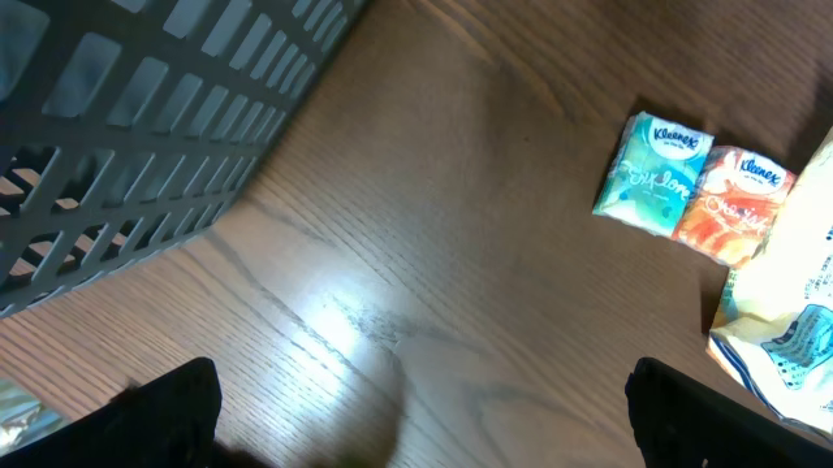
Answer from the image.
required TCP move to reach the green packet at <30, 421>	13in to the left, 9in down, 7in forward.
the grey basket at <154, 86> gripper-relative location	4in to the left, 2in up, 4in forward.
